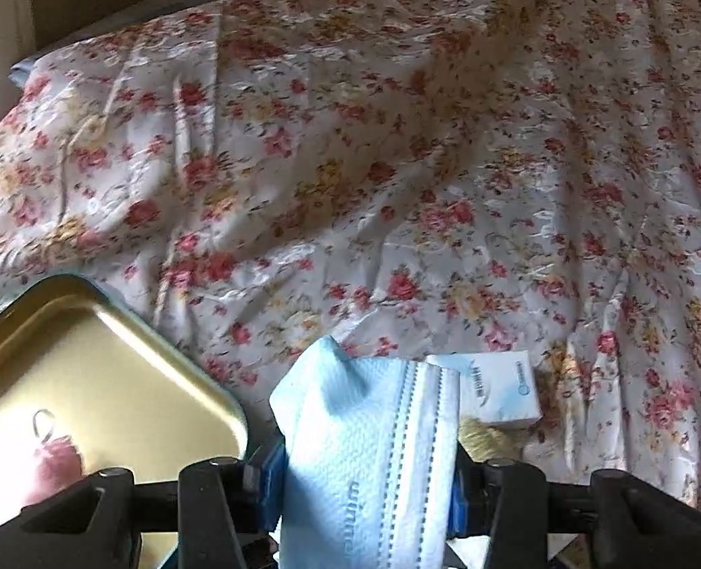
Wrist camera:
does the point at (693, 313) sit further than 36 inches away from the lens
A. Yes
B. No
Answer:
B. No
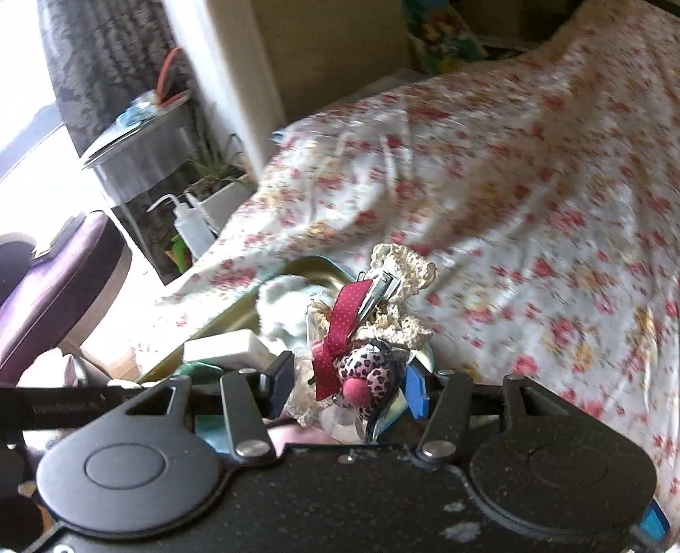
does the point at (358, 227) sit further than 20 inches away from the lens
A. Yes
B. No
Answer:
B. No
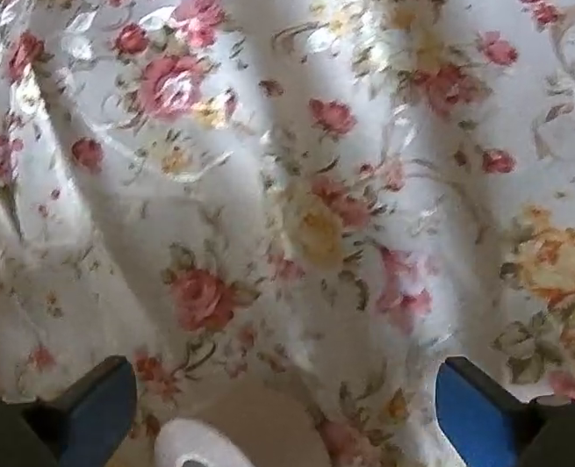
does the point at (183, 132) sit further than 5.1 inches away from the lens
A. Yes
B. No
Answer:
A. Yes
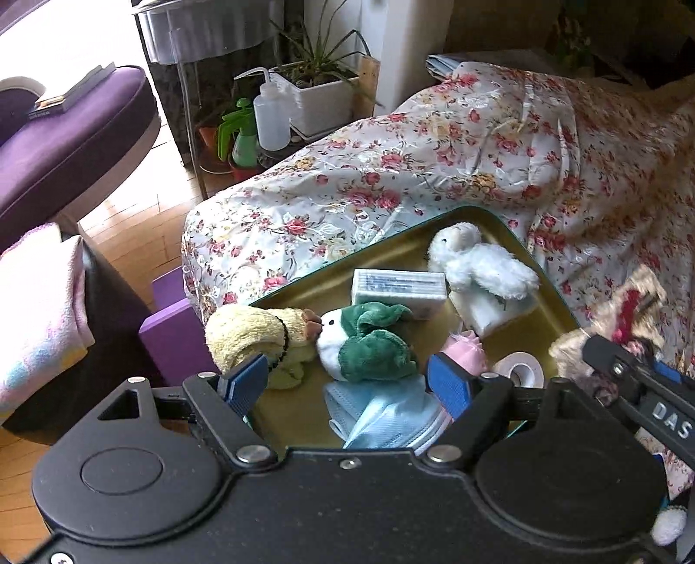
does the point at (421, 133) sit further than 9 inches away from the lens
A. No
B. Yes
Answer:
B. Yes
